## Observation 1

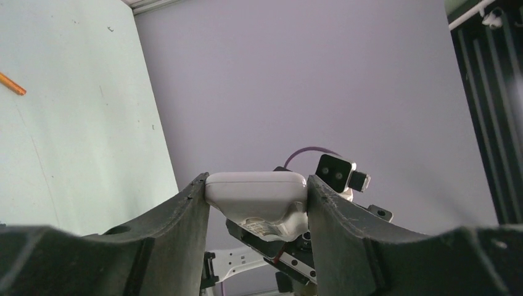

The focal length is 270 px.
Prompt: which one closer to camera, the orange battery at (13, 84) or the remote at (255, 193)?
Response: The remote

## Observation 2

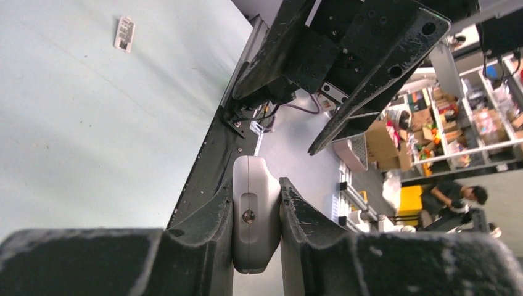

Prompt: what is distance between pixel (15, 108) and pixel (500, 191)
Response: 4483 mm

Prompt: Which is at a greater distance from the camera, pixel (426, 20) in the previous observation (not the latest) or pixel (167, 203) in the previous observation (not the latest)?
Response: Pixel (426, 20) in the previous observation (not the latest)

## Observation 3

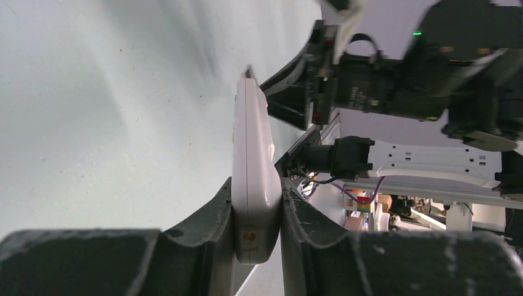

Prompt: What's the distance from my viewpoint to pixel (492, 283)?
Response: 30 mm

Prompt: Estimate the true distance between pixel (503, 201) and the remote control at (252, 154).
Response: 876 mm

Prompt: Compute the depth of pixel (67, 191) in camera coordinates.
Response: 209 mm

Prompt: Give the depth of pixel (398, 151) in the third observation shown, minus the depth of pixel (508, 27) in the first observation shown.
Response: -1397 mm

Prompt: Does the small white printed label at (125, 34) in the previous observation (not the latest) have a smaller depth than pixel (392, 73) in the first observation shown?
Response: Yep

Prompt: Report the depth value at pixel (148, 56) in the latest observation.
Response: 267 mm

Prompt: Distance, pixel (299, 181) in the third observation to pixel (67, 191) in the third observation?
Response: 445 mm

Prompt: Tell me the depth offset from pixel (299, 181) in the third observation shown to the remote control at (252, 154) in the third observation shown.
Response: -464 mm

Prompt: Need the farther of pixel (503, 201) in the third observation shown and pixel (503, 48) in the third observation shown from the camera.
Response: Pixel (503, 201) in the third observation shown

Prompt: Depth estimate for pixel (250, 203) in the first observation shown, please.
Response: 133 mm

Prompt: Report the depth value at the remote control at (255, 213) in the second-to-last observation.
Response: 105 mm

